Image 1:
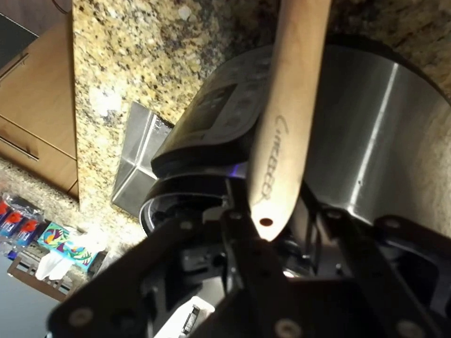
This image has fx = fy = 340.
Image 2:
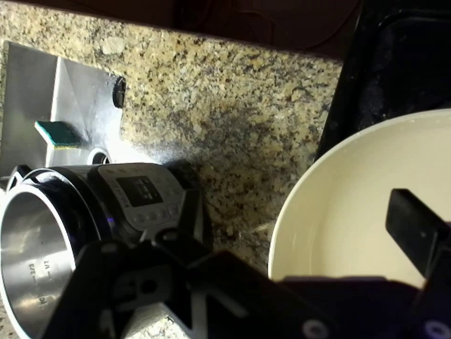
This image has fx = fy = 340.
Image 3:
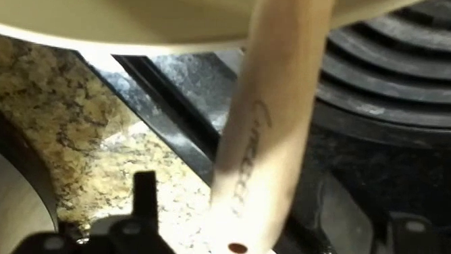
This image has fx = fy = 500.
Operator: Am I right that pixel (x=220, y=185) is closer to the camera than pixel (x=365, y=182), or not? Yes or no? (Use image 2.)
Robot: No.
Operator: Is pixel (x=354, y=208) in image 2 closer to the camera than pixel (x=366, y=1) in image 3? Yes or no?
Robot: No.
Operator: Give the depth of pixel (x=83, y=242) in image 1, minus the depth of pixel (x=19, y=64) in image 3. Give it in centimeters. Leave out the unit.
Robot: 100.9
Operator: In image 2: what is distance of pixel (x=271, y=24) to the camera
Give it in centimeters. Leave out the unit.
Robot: 140.2
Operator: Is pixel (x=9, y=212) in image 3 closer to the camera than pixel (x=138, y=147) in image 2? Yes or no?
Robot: Yes.
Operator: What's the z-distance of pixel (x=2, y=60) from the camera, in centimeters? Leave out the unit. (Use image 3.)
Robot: 30.1
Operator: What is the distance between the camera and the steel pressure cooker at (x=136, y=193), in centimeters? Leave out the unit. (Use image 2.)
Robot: 40.9
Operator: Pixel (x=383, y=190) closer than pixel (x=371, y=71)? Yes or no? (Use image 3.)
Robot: No.
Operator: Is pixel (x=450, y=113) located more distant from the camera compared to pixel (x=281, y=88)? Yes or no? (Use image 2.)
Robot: No.
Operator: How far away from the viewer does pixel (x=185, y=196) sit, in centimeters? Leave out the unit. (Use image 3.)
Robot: 37.0
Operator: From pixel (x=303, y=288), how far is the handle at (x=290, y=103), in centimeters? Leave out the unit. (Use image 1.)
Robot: 8.0
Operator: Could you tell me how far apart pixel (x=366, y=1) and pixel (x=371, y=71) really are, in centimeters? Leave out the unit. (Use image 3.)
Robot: 8.2
